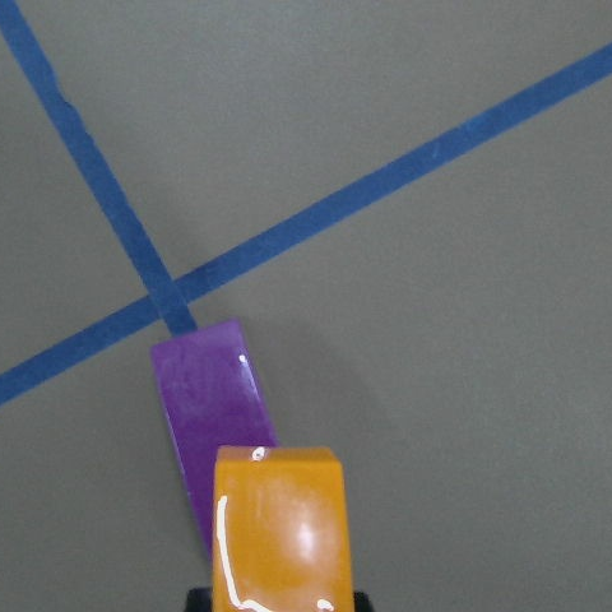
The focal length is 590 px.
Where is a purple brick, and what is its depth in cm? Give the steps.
Position in the image: (211, 390)
Edges: (175, 447), (269, 420)
Apparent size = √((269 - 175)² + (447 - 420)²) = 98 px
Actual size ≈ 3.1 cm
Depth = focal length · actual size / apparent size = 590 · 3.1 / 98 = 18.7 cm
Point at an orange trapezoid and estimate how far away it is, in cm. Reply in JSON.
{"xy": [278, 528], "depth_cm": 13.3}
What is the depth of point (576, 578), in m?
0.212
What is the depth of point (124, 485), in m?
0.215
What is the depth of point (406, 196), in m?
0.211
